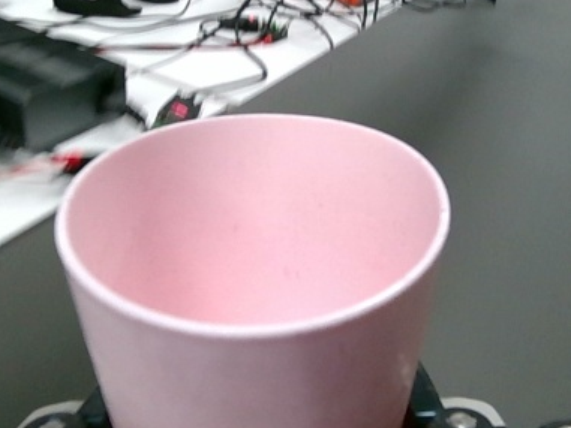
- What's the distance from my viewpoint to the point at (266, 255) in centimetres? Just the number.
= 15.3
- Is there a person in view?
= No, nobody is visible.
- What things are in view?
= A pink cup-like container, parts of a gripper, tangled cables, a black box-shaped object and a small device with a red display on a white surface.
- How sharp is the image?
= The image is somewhat soft and grainy, with the background cables looking blurry.
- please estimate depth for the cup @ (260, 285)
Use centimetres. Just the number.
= 15.7
